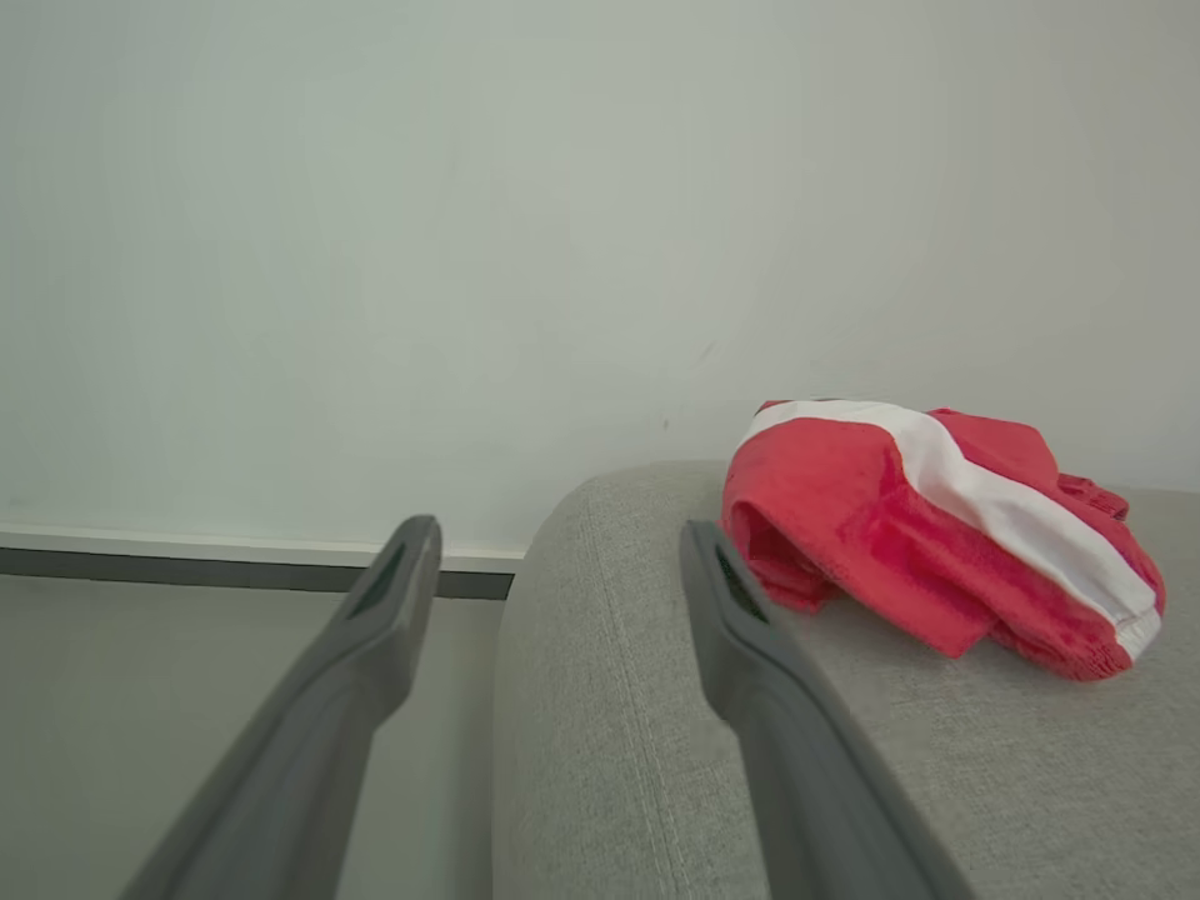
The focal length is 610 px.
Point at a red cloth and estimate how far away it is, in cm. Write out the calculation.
Pixel: (911, 508)
Edge pixels: (726, 490), (1159, 573)
Apparent size = √((1159 − 726)² + (573 − 490)²) = 441 px
Real size ≈ 16.8 cm
Distance = focal length × real size ÷ apparent size = 610 × 16.8 ÷ 441 = 23.2 cm
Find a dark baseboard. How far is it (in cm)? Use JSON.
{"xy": [261, 576], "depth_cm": 70.9}
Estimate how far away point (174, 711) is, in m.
0.569
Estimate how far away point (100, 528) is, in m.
0.662
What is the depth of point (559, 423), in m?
0.648
